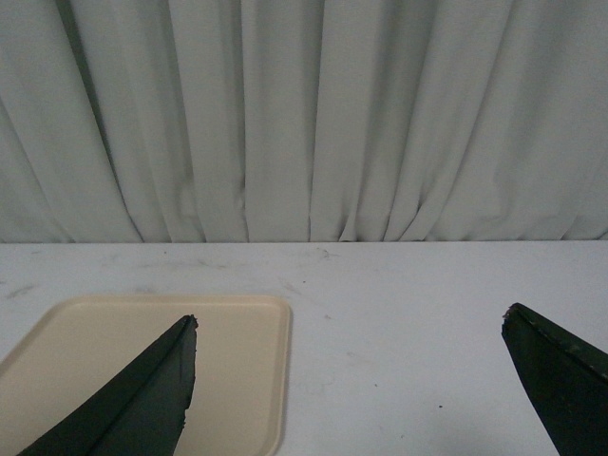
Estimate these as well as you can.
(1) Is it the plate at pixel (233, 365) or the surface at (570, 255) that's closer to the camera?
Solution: The plate at pixel (233, 365)
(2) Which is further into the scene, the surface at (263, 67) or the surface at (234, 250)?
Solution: The surface at (234, 250)
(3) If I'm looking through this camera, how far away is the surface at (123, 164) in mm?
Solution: 539 millimetres
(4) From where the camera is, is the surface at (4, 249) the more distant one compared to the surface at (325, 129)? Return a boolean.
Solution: True
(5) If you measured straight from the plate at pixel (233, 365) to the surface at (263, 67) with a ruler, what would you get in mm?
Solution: 349 millimetres
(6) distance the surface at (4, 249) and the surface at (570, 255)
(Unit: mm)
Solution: 927 millimetres
